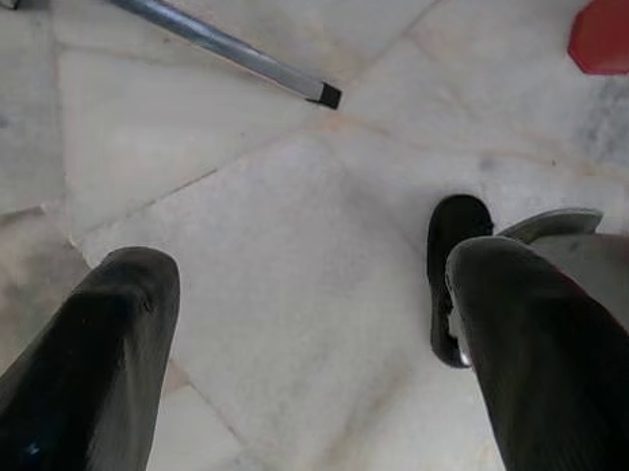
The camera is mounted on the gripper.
Input: Tell me the distance from the camera to the point at (267, 118). In centimeters, please. Tell me briefly.
Output: The point at (267, 118) sits about 63.4 cm away.
Input: does the camera sit more than 30 cm from the point at (449, 445)
Output: Yes.
Input: i need the depth for the point at (559, 6)
In centimeters, please. Tell me briefly.
Output: Close to 59.8 cm.
Input: What's the camera depth reading for the point at (340, 14)? In centimeters, please. Tell me briefly.
Output: The point at (340, 14) sits about 61.6 cm away.
Input: What is the depth value of the point at (407, 462)? In centimeters, please. Tell me briefly.
Output: The point at (407, 462) sits about 66.2 cm away.
